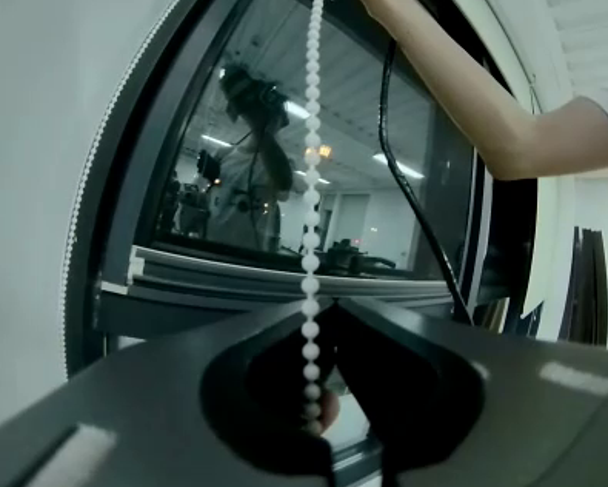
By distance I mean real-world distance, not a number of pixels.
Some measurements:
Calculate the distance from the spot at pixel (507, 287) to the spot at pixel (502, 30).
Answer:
166.4 cm
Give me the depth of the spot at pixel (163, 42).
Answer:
18.9 cm
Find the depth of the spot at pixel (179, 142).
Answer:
26.0 cm
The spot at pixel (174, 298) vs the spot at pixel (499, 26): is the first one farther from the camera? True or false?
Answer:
false
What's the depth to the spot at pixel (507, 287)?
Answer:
130.8 cm
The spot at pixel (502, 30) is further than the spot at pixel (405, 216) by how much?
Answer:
13.4 cm
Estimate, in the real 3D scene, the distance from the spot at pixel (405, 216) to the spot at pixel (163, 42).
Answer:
51.7 cm
